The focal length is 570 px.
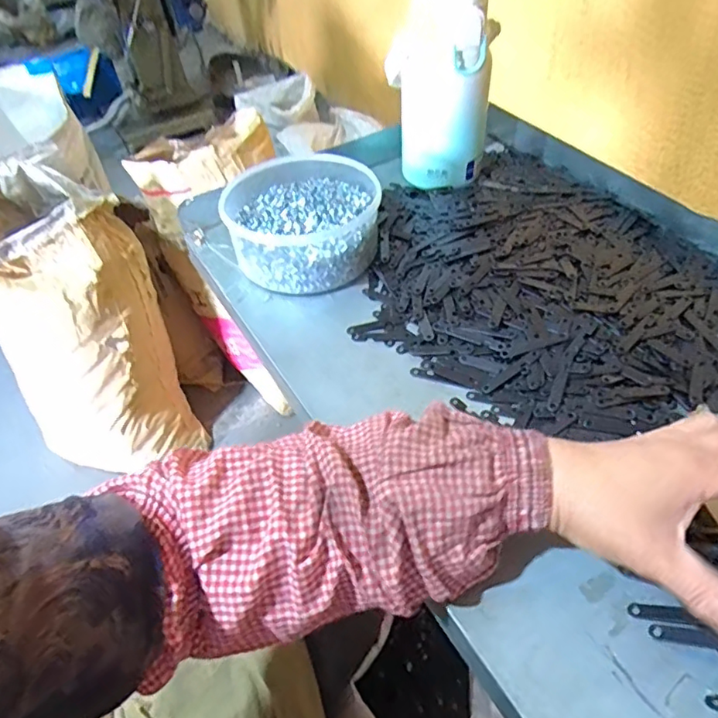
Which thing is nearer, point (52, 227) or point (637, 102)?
point (52, 227)

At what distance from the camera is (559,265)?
498 millimetres

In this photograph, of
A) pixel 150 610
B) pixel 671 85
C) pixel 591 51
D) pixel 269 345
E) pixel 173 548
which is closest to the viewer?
pixel 150 610

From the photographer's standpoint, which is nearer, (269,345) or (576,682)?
(576,682)

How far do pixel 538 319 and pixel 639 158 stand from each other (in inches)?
46.19

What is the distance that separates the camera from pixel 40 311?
1146 millimetres

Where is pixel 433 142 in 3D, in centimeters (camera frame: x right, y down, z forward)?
(7.9, -23.0, 60.4)

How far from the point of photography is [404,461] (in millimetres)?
301

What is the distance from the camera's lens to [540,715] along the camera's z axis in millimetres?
289

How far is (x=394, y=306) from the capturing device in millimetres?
510

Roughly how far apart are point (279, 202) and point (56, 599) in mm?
424

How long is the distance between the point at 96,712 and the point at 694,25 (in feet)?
4.861

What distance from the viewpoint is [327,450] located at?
12.53 inches

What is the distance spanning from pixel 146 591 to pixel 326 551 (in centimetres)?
9.0

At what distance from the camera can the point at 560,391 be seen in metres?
0.416

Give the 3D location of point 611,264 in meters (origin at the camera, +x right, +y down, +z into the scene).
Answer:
(0.221, -0.082, 0.495)

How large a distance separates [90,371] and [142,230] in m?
0.448

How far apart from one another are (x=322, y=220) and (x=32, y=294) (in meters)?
0.850

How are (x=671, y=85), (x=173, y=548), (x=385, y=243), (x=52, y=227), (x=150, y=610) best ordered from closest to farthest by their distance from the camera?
(x=150, y=610) → (x=173, y=548) → (x=385, y=243) → (x=52, y=227) → (x=671, y=85)

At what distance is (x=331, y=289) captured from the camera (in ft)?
1.751

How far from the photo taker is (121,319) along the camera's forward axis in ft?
3.898

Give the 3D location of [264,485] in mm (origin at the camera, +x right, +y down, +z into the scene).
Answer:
(-52, 69, 311)

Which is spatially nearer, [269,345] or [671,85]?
[269,345]
